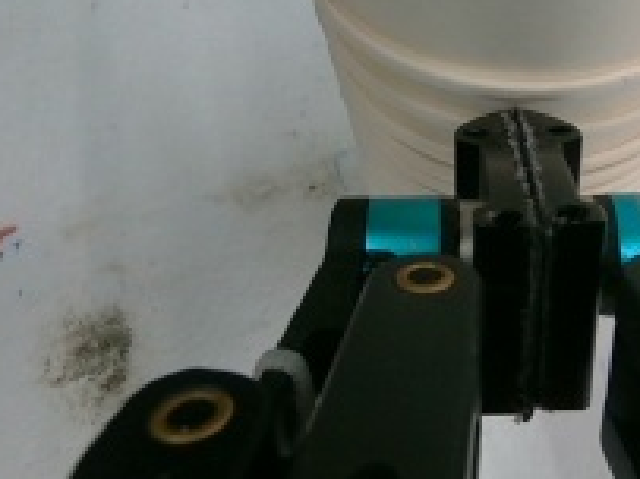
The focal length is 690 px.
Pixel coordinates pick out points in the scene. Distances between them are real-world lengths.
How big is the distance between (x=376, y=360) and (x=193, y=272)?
0.152 m

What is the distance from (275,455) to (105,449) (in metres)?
0.014

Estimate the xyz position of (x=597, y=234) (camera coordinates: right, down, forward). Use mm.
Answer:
(35, -1, 81)

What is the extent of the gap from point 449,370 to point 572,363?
0.037 m

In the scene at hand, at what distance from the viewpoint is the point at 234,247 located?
0.694ft

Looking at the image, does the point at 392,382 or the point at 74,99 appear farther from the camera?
the point at 74,99

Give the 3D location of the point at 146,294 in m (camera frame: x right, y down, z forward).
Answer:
(-0.048, 0.015, 0.210)

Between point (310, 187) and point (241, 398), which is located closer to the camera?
point (241, 398)

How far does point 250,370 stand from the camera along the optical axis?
19.4 centimetres

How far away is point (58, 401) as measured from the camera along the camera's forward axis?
0.201m

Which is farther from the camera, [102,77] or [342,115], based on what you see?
[102,77]

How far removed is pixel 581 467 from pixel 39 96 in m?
0.207

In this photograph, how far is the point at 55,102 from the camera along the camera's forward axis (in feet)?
0.811

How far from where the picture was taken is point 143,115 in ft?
0.783

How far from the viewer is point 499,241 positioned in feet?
0.275

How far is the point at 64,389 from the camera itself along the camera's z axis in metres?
0.202

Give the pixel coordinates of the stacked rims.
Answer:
(515,83)

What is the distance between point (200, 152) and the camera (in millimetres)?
228
